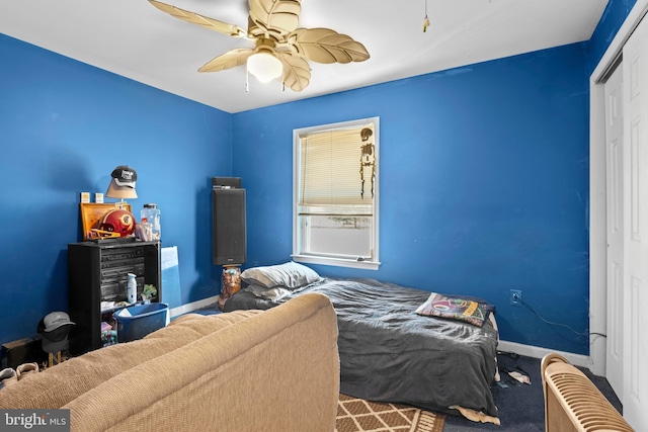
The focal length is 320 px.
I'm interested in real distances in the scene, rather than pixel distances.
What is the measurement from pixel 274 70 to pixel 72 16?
1.54 m

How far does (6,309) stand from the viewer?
98.6 inches

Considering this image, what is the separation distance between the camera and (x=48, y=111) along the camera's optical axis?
2.70m

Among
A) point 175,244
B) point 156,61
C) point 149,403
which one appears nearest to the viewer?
point 149,403

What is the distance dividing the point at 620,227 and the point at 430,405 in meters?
1.71

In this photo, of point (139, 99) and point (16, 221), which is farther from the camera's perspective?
point (139, 99)

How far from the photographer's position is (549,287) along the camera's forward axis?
2.63 m

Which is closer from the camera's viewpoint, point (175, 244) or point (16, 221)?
point (16, 221)

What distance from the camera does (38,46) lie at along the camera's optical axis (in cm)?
264

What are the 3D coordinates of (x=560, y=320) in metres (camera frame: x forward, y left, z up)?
(2.59, -1.90, -0.84)

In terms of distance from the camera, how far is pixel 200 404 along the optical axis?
695 mm

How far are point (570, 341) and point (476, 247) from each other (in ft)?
3.23

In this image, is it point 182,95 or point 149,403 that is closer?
point 149,403

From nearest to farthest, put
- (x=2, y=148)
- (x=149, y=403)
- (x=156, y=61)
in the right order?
(x=149, y=403) → (x=2, y=148) → (x=156, y=61)

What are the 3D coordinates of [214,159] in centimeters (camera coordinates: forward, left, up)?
(421, 143, 74)

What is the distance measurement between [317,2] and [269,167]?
2.33 meters

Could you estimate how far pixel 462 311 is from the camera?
94.7 inches

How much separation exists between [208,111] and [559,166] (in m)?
3.82

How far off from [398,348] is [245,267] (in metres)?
2.69

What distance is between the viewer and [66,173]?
9.27ft

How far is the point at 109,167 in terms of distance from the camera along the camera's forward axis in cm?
313

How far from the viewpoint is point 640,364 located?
1457 millimetres

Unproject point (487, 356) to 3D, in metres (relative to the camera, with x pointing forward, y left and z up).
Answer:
(1.94, -0.98, -0.84)
